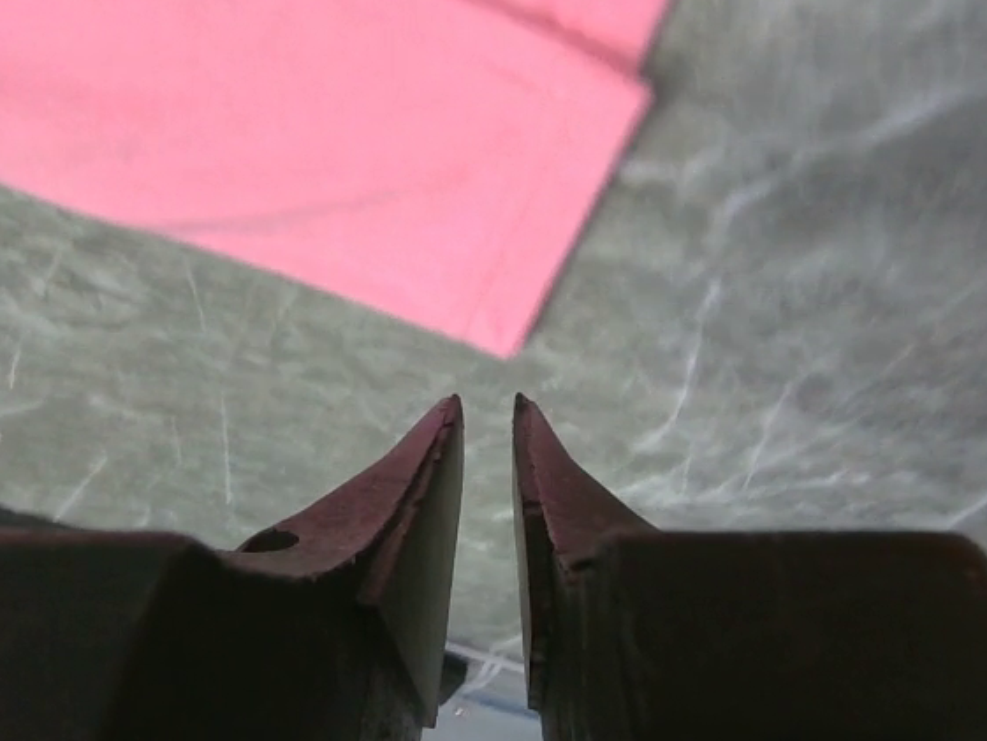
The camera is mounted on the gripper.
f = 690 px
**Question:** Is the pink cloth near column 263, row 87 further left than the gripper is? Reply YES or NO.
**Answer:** YES

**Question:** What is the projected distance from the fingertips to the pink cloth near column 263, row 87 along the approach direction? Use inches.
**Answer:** 3.3 in

